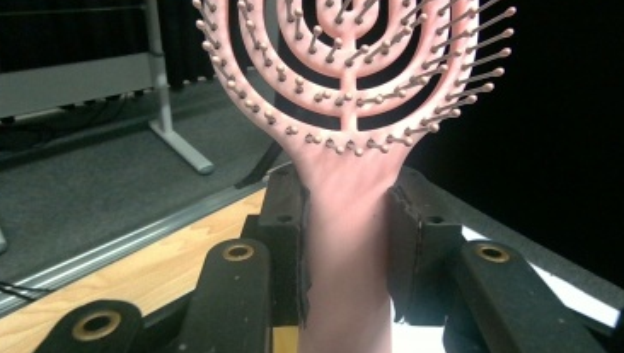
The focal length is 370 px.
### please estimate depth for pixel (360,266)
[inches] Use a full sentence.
From the lens, pixel (360,266) is about 3.5 in away.

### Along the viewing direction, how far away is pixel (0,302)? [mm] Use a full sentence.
The depth of pixel (0,302) is 975 mm.

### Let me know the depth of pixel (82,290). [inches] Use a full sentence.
Pixel (82,290) sits 14.2 in from the camera.

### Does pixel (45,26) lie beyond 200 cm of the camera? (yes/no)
No.

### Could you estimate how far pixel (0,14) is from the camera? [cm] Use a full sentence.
Measured from the camera, pixel (0,14) is 132.7 cm away.

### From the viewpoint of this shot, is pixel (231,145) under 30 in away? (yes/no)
No.

